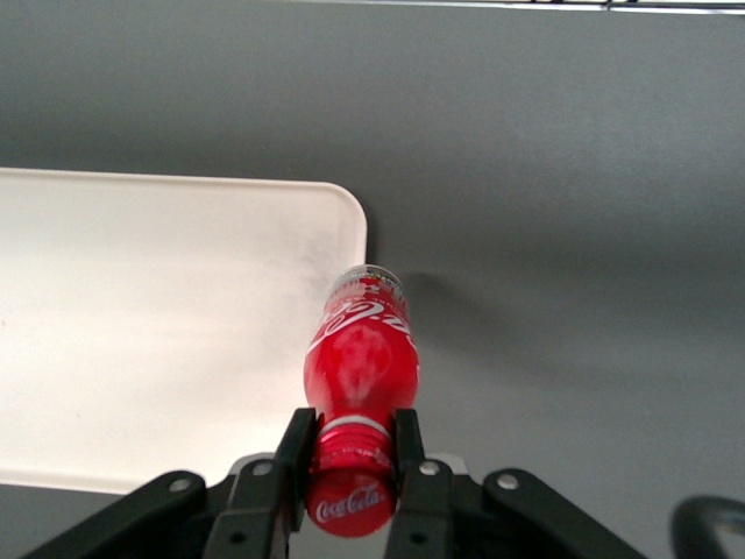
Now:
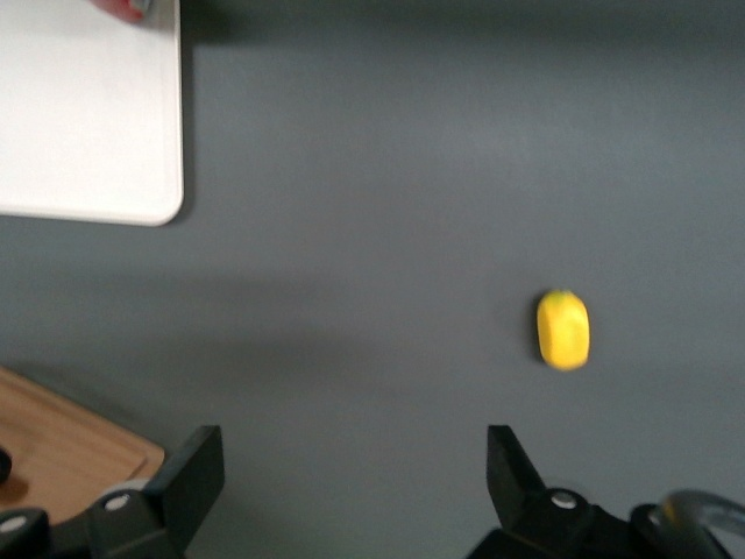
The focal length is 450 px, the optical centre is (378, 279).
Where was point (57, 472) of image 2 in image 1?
out of view
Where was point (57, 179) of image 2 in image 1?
[201, 450]
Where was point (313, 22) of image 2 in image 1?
[528, 272]
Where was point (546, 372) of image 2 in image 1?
out of view
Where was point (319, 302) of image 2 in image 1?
out of view
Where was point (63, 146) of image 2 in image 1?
[211, 412]
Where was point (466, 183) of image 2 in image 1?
[717, 457]
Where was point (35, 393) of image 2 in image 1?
out of view
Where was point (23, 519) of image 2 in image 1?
on the gripper
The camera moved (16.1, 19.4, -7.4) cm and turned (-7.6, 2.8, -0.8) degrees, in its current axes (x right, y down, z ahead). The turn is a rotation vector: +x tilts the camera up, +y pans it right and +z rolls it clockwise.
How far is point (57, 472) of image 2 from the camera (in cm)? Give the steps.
In image 1: out of view, so can't triangulate
Depth: about 43.4 cm
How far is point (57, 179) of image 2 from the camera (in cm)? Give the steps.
In image 1: (201, 450)
Lens distortion: small
Corrected for the turn = (201, 450) rotated by (7.6, -2.8, 0.8) degrees = (181, 385)
Parallax in y = 385 - 179 = 206 px
Pixels from centre = 385 - 279 = 106 px
Depth = (focal length * move down - pixels from centre * move ahead) / parallax = (450 * 19.4 - 106 * (-7.4)) / 206 = (8730 - (-784.4)) / 206 = 9514.4 / 206 = 46.2 cm
